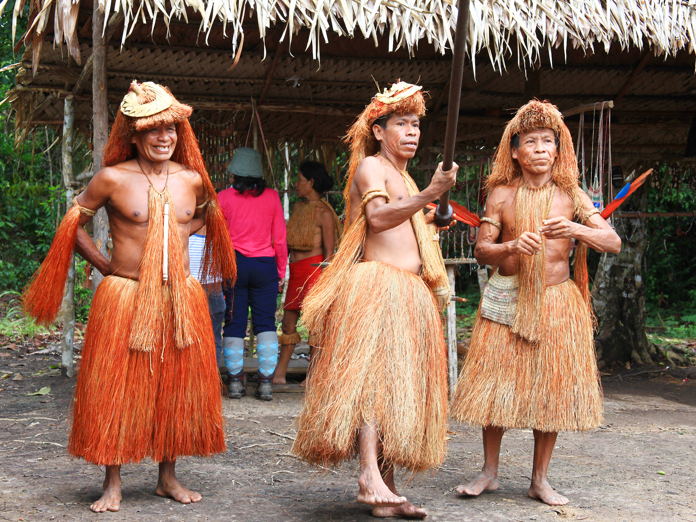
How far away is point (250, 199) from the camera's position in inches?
207

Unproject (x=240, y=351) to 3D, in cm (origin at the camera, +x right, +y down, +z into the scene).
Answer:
(-82, 69, 518)

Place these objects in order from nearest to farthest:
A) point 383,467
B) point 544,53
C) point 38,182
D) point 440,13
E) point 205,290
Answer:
point 383,467 < point 205,290 < point 440,13 < point 544,53 < point 38,182

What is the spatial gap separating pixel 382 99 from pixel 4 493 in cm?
239

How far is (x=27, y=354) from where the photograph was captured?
6914 mm

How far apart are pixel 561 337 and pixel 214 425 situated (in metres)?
1.61

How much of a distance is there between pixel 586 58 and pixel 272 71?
9.01ft

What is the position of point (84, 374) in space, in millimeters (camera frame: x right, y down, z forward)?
(-1129, 486, 2917)

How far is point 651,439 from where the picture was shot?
432 centimetres

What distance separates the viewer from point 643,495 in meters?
3.16

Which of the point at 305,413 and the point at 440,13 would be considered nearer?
the point at 305,413

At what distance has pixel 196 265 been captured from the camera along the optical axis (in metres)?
4.99

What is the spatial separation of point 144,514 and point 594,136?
4900 millimetres

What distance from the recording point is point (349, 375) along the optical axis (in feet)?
8.73

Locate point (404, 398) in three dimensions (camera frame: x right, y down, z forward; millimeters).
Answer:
(222, 539, 2668)

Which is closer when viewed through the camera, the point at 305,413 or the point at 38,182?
the point at 305,413

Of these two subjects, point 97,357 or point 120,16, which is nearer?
point 97,357

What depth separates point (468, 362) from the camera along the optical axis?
3265 millimetres

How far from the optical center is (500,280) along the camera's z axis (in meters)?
3.30

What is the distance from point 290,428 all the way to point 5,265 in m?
9.06

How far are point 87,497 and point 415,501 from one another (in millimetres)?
1459

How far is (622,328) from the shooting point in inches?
268

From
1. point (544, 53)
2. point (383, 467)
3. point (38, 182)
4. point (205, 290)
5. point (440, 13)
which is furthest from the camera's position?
point (38, 182)
